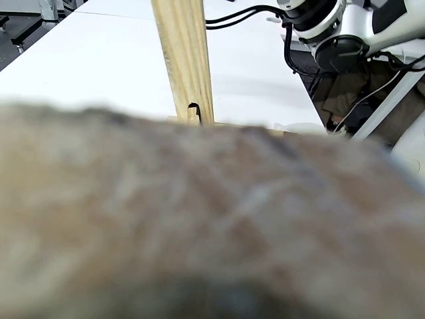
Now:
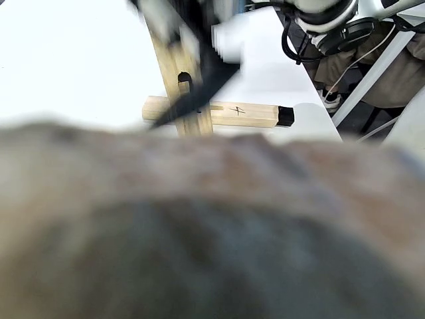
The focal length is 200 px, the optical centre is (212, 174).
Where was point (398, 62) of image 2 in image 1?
[408, 99]
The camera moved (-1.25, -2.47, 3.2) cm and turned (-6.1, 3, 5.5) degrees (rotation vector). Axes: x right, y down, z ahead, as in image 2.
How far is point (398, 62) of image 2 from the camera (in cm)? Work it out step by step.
Same point in image 1: (408, 99)
Lens distortion: small
With the camera's turn undone = (408, 99) rotated by (6.1, -3, -5.5) degrees = (389, 60)
Shift in x = 389 − 398 = -9 px, too small to triangulate
Estimated depth ≈ 80.7 cm
